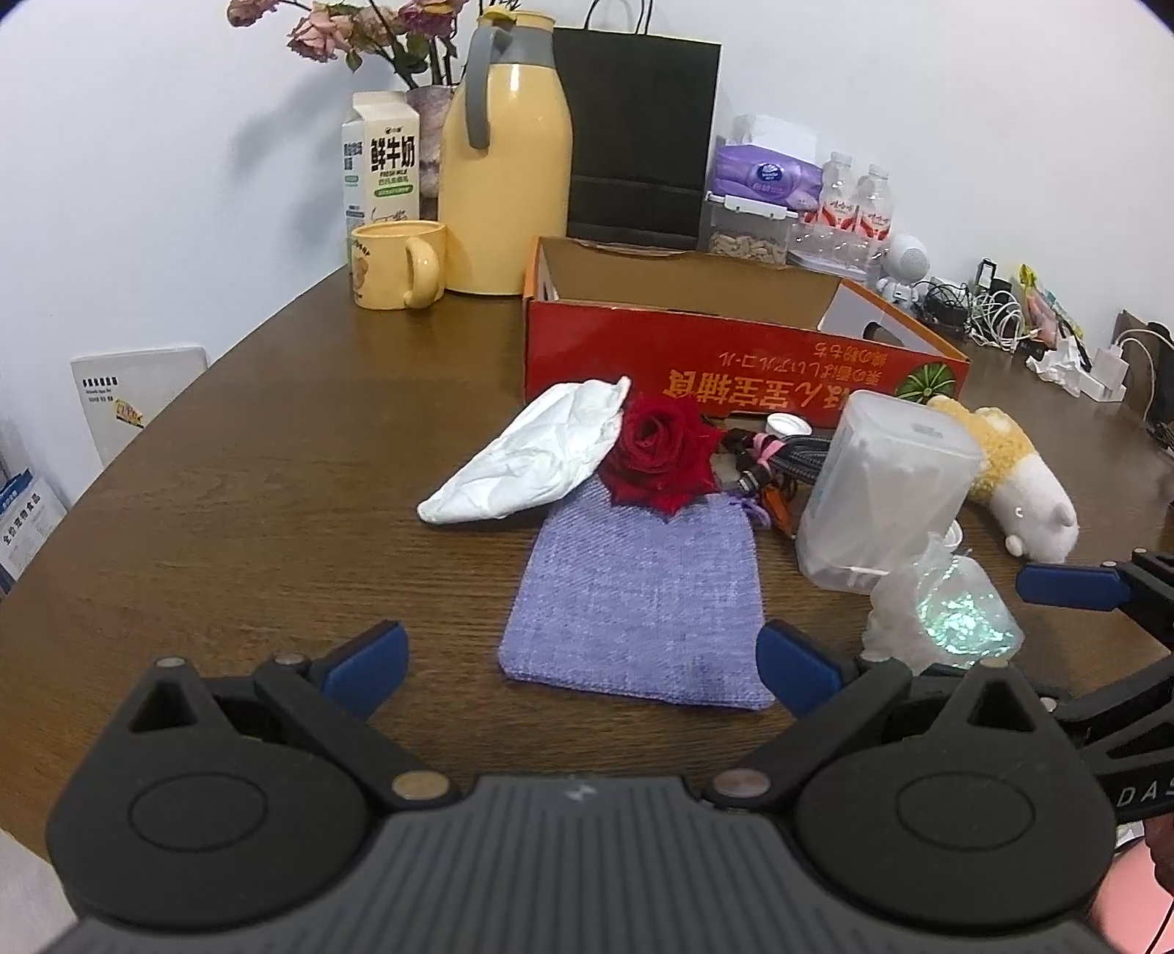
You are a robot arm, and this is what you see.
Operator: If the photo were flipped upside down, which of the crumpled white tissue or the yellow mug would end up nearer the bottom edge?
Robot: the yellow mug
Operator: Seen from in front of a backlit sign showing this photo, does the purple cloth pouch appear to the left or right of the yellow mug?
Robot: right
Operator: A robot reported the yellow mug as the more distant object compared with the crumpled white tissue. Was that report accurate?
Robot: yes
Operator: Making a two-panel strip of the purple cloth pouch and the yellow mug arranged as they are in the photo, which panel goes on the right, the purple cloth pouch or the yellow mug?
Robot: the purple cloth pouch
